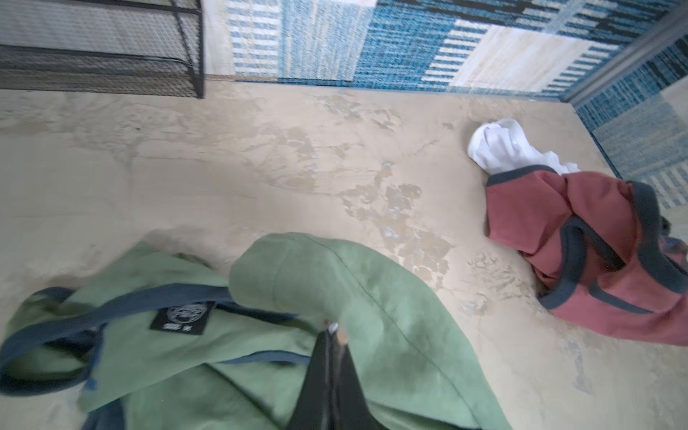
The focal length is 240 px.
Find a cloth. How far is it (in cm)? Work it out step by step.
Position in the image: (581, 223)
Opposite edges: (579, 325), (598, 173)
Apparent size = √((598 - 579)² + (325 - 173)²) = 153 px
Physical size ≈ 18.6 cm
Distance from the camera = focal length × physical size / apparent size = 240 × 18.6 / 153 = 29.2 cm
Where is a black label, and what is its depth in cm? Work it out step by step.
Position in the image: (185, 318)
Opposite edges: (158, 312), (207, 319)
Apparent size = √((207 - 158)² + (319 - 312)²) = 49 px
Physical size ≈ 3.7 cm
Distance from the camera = focal length × physical size / apparent size = 240 × 3.7 / 49 = 18.1 cm
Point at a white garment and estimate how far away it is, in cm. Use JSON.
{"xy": [500, 149], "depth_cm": 40.2}
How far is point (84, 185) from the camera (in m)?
0.27
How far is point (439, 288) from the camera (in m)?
0.31
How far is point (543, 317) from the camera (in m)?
0.33
